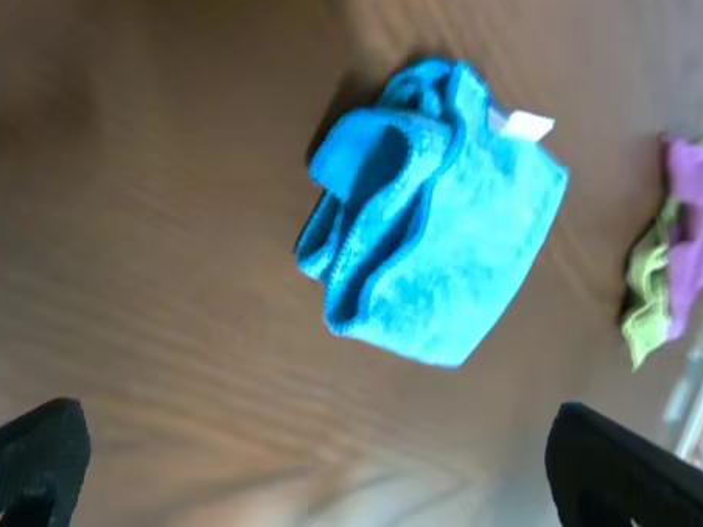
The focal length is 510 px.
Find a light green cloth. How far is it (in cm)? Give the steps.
Position in the image: (647, 314)
Edge pixels: (643, 362), (653, 222)
Span in the image = √((653 − 643)² + (362 − 222)²) = 140 px
Physical span ≈ 15.4 cm
Depth = focal length × physical span ÷ span in the image = 510 × 15.4 ÷ 140 = 56.1 cm
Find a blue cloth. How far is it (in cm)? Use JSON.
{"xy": [420, 241], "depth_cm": 21.5}
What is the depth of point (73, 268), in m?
0.166
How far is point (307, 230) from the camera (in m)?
0.224
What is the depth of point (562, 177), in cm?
29.8
